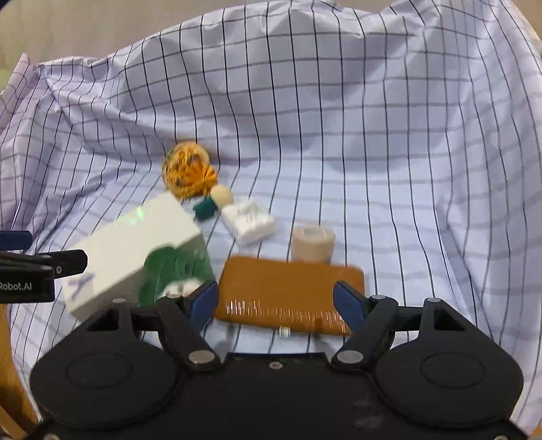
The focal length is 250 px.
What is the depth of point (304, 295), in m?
0.24
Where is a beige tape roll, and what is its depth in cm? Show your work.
Location: (313, 242)
Edge pixels: (291, 241), (334, 245)
Span in the image = √((334 - 291)² + (245 - 241)²) = 43 px
Actual span ≈ 4.8 cm
Distance from the camera = focal length · actual span / span in the image = 250 · 4.8 / 43 = 27.9 cm
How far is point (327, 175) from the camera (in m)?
0.39
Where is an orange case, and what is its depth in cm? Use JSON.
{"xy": [270, 293], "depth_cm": 24.4}
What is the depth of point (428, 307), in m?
0.07
